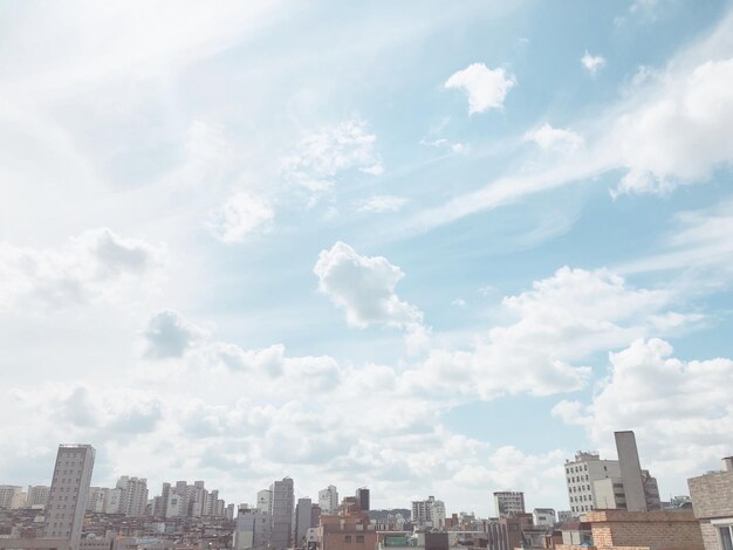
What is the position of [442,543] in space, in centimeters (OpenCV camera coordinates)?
(805, 2864, 6047)

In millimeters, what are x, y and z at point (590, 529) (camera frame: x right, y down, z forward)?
(9159, 10402, 23172)

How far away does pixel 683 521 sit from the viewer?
1983 centimetres

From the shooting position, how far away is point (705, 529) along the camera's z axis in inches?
667

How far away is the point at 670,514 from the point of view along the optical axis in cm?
1992

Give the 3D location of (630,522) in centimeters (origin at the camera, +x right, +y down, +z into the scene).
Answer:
(926, 868, 1989)

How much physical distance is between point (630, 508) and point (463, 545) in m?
50.6

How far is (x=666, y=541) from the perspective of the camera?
1975cm

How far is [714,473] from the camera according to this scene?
1694cm

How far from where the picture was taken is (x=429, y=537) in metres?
60.5

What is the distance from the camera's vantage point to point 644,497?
2427 centimetres

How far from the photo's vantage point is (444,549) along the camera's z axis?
60.2m

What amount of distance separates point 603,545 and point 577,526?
7360 mm

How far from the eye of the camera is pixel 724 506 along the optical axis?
16281mm
